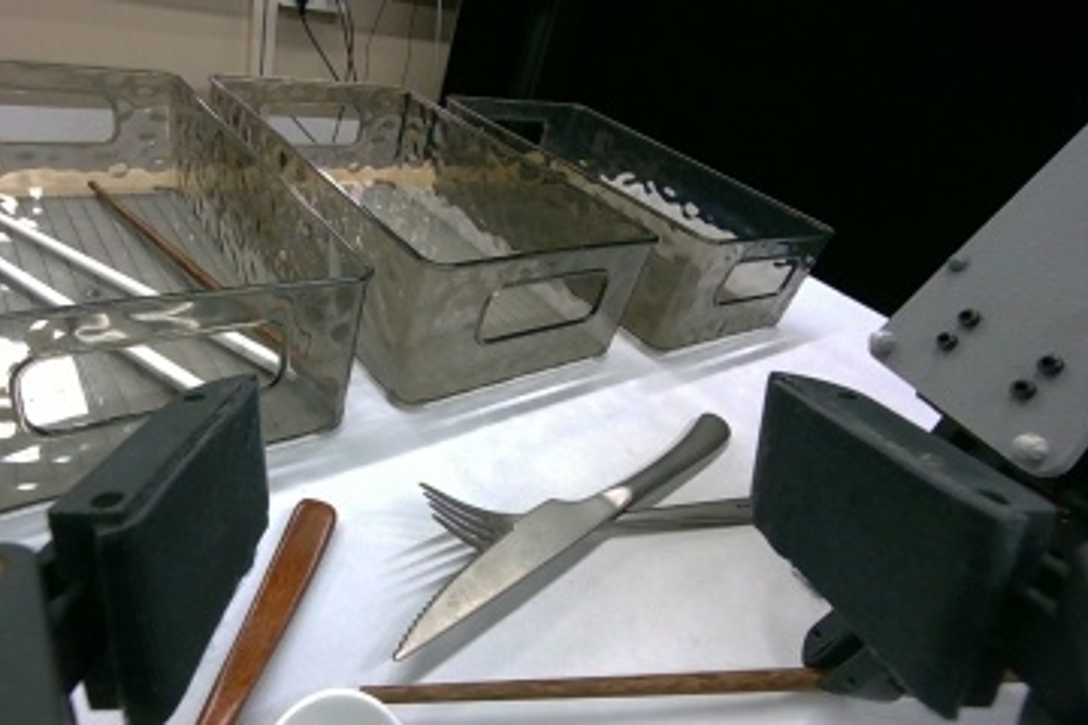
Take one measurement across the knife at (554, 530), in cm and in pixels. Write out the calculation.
True size: about 1.8 cm
Edges: (539, 508), (566, 548)
Apparent size = sqrt((566 - 539)^2 + (548 - 508)^2) = 48 px
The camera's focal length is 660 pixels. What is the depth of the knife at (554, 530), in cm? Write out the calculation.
Depth = focal length * true size / apparent size = 660 * 1.8 / 48 = 24.8 cm
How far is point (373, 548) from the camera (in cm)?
23.8
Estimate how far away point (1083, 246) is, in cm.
14.7
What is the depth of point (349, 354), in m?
0.26
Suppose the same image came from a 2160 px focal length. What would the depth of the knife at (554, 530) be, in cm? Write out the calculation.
Depth = focal length * true size / apparent size = 2160 * 1.8 / 48 = 81.0 cm
